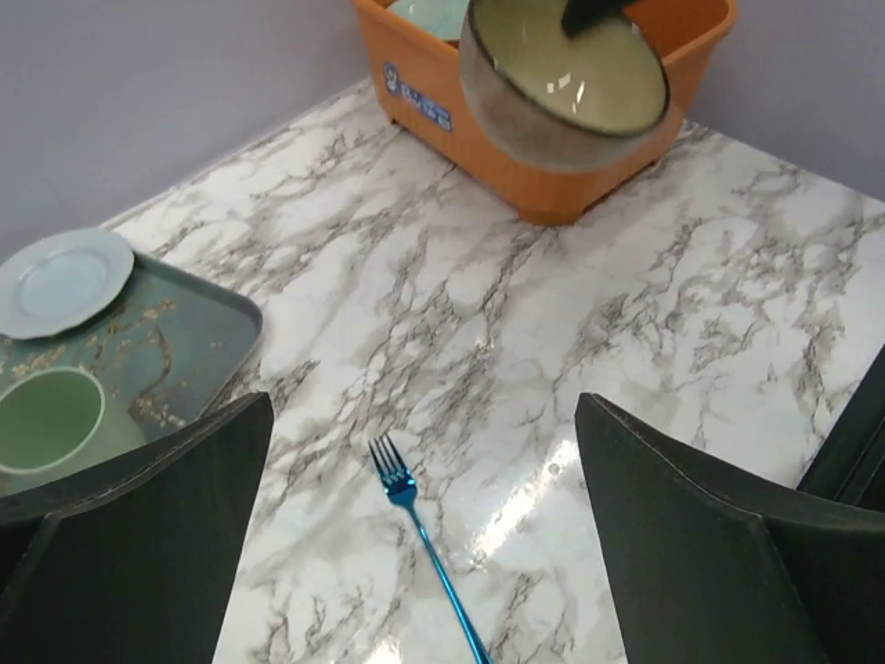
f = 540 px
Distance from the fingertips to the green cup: 0.39 metres.
